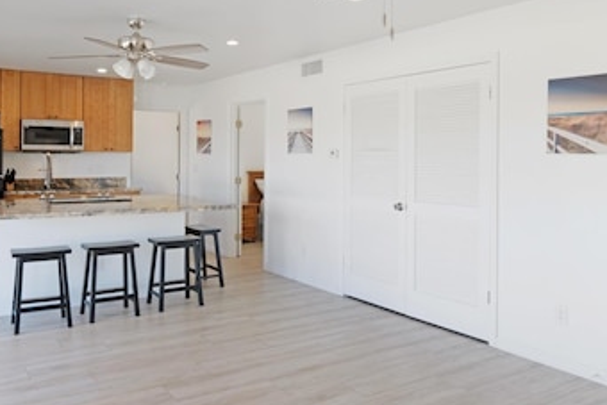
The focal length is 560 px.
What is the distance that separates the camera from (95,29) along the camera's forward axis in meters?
4.54

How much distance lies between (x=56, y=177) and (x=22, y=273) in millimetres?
3258

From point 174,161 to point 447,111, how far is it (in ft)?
16.8

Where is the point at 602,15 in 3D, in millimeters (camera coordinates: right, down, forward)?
(1821, -1161, 3629)

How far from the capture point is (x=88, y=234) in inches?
198

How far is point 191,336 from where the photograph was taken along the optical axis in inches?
169

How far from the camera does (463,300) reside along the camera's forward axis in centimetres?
460

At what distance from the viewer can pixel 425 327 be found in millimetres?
4792

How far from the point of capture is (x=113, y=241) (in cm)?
512

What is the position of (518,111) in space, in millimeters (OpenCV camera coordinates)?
(1496, -648, 4108)

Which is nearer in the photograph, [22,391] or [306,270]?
[22,391]

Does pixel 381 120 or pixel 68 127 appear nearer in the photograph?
pixel 381 120

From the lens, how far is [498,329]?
14.3ft

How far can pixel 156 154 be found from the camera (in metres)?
8.63

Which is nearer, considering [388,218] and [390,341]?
[390,341]

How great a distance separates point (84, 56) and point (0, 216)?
205cm

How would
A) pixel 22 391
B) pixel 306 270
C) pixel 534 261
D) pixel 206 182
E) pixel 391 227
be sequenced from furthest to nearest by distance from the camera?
pixel 206 182
pixel 306 270
pixel 391 227
pixel 534 261
pixel 22 391

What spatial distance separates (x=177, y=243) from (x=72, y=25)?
6.95 ft

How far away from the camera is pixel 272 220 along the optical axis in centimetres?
683

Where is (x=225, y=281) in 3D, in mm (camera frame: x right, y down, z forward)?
(-909, 896, 6334)

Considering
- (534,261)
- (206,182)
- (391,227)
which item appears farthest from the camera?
(206,182)

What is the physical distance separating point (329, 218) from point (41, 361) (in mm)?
3214

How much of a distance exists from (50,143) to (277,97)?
9.73 ft
